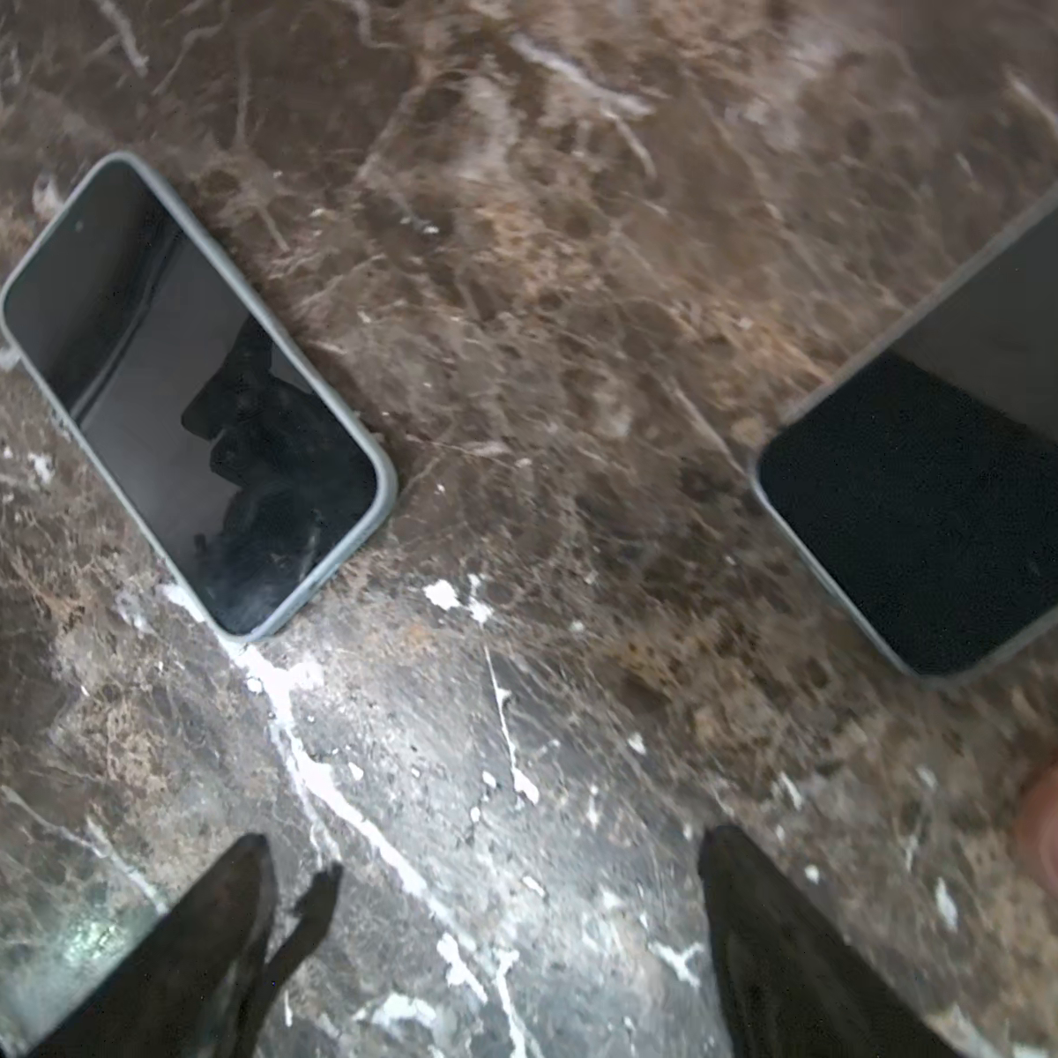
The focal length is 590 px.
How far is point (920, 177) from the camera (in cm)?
15.4
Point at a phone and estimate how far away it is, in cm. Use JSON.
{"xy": [246, 468], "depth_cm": 18.4}
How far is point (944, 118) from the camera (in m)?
0.153
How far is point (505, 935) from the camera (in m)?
0.169
